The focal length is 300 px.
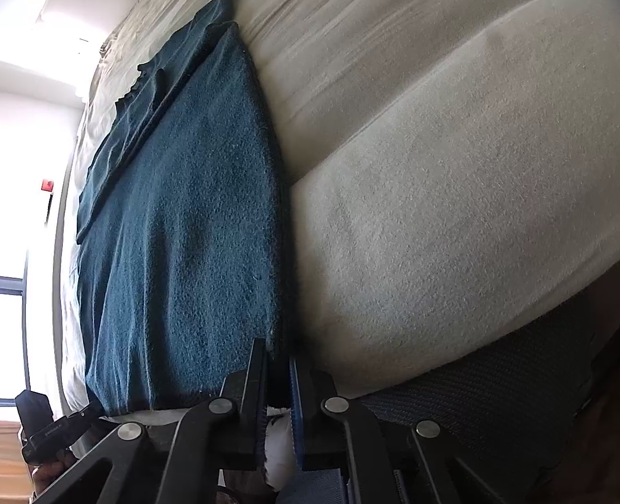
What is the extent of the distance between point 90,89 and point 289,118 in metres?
1.569

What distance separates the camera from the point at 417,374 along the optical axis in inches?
4.37

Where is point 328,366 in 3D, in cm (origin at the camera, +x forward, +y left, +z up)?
(13.3, -1.0, -5.4)

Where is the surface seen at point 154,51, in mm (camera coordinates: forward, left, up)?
(431, 292, 412)

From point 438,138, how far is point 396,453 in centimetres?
11.6

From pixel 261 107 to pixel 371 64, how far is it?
8.9 centimetres

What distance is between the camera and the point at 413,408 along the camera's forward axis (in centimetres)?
11.3

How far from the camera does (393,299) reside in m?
0.113

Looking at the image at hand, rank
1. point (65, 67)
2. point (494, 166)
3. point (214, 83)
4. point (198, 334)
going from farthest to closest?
point (65, 67) → point (214, 83) → point (198, 334) → point (494, 166)

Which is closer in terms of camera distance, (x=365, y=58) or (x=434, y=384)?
(x=434, y=384)

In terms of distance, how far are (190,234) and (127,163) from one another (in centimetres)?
27.2

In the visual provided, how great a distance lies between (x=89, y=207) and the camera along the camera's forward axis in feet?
1.544

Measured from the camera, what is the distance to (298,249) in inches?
6.10

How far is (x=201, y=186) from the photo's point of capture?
228 millimetres

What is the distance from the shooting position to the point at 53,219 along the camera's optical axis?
148.1cm

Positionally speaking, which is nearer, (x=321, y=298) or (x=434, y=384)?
(x=434, y=384)

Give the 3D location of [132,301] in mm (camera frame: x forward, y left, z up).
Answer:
(287, 199, -54)

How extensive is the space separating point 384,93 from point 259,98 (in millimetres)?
104

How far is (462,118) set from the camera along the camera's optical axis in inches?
4.09

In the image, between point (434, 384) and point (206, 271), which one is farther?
point (206, 271)

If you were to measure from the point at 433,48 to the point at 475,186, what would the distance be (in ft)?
0.321

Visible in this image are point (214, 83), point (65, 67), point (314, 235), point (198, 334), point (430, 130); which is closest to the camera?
point (430, 130)

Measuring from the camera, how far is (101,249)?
0.405m
